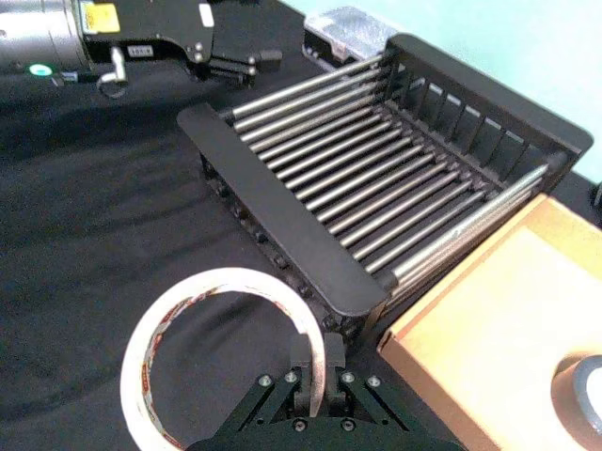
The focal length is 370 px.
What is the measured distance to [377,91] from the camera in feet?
1.379

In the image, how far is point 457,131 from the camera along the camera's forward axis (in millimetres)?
380

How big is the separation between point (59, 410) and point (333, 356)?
0.195 meters

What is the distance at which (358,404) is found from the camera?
0.146 metres

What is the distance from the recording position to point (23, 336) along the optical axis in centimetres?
26.6

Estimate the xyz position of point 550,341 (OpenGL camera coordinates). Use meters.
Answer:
(0.190, -0.085, -0.281)

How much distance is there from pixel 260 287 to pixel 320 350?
1.71 inches

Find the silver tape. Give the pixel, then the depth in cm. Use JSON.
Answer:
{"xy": [585, 395], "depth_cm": 23.1}

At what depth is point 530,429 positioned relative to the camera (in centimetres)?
24.3

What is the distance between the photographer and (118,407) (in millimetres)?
240

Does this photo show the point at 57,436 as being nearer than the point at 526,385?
Yes

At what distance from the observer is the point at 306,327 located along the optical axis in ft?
0.594

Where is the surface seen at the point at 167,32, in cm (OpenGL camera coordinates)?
(-10.6, 15.6, -28.9)

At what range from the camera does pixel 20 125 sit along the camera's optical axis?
0.410 meters

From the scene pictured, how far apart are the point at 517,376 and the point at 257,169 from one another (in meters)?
0.237

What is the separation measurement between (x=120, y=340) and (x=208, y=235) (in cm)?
10.9

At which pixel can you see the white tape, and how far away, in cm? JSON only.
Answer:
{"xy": [220, 277], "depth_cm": 19.0}

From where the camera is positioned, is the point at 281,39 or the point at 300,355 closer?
the point at 300,355

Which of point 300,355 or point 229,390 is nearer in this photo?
point 300,355
